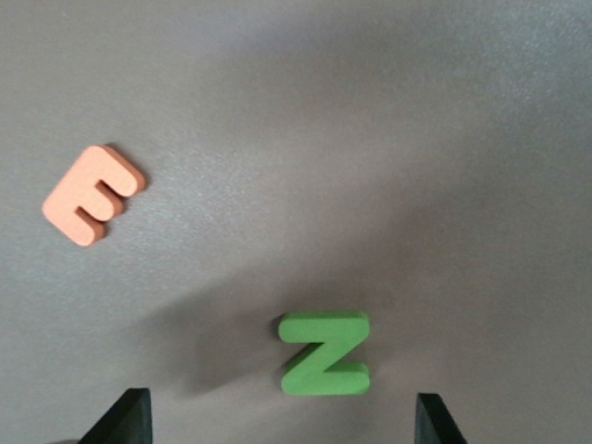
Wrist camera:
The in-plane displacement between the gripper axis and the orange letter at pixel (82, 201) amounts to 66 millimeters left and 77 millimeters up.
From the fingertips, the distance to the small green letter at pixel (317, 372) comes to 21 millimeters.
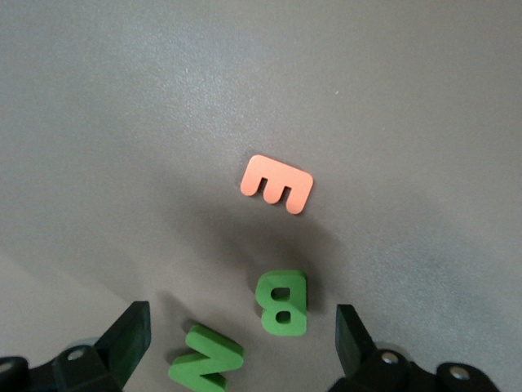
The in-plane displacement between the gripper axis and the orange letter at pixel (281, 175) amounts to 19 millimeters right and 74 millimeters up.
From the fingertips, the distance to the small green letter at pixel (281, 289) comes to 26 millimeters.
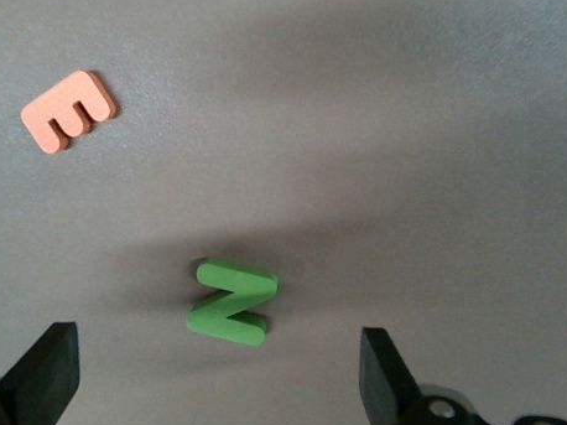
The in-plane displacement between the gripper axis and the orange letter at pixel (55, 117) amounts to 63 millimeters left and 80 millimeters up.
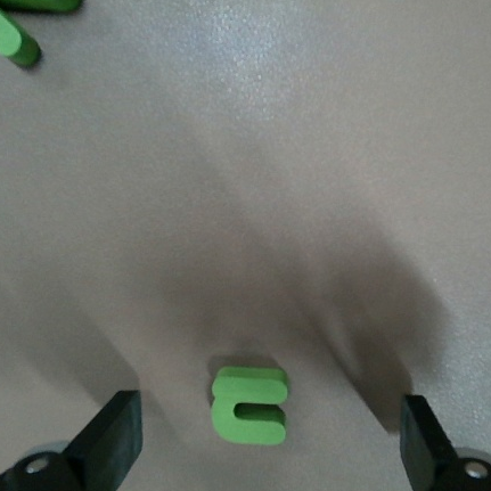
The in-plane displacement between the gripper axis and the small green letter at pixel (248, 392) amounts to 6 millimeters left and 18 millimeters up.
